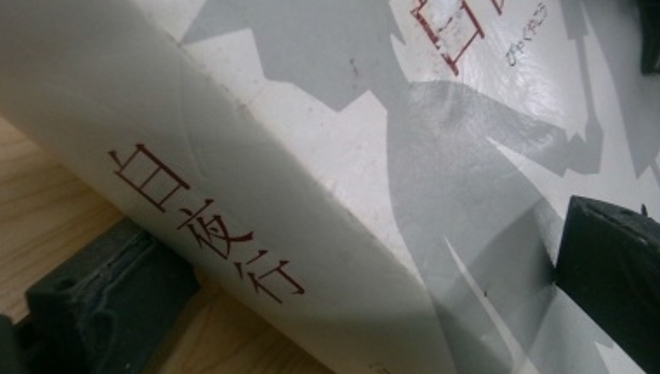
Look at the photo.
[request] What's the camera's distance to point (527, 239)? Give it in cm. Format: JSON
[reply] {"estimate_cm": 8}
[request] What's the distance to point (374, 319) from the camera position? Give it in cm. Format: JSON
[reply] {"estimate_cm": 7}
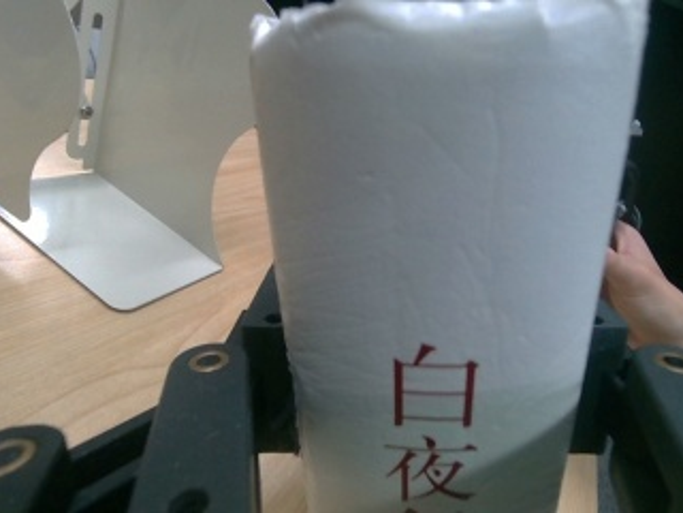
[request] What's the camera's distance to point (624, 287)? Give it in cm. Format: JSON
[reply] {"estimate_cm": 27}
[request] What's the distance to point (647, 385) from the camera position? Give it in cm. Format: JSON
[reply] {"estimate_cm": 6}
